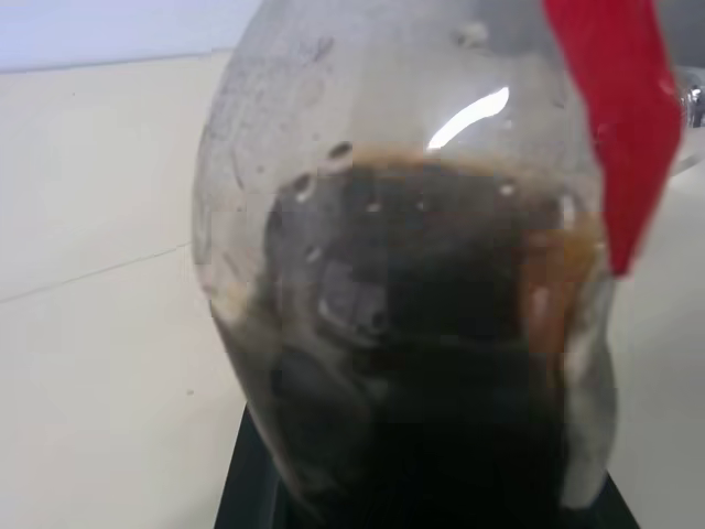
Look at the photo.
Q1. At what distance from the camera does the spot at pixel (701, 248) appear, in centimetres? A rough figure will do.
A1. 24 centimetres

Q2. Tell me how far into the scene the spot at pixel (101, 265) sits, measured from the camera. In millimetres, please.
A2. 204 millimetres

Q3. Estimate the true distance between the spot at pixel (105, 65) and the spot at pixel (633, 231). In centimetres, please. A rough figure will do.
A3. 50 centimetres

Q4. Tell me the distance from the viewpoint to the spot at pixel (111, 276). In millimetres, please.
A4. 199 millimetres

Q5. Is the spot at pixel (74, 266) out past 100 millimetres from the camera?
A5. Yep

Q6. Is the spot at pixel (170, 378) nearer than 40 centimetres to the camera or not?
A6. Yep

